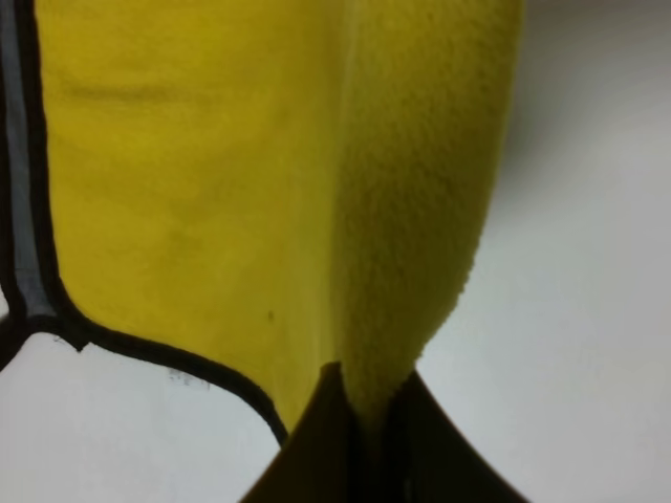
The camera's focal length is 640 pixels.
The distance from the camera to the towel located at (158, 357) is 28.3 cm.
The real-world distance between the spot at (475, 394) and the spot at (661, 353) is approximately 7.1 cm.
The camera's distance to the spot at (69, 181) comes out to 27.0 cm.
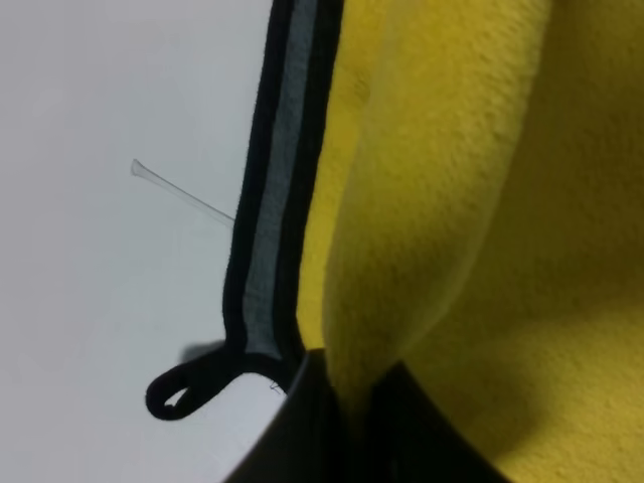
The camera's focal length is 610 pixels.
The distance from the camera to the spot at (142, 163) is 24.5 cm.
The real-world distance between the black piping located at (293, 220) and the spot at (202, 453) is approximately 10.5 cm.
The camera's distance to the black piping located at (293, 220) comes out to 21.6 cm.
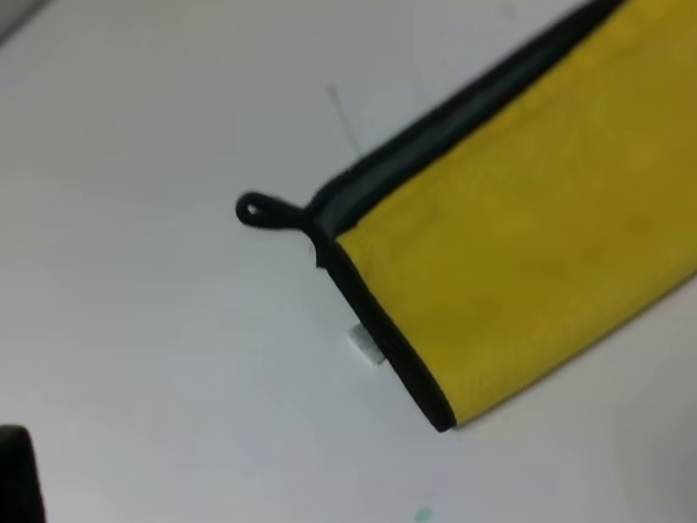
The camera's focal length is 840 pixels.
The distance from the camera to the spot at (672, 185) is 42.9 cm.
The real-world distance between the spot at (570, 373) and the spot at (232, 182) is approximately 22.0 cm.
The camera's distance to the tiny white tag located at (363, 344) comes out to 45.2 cm.
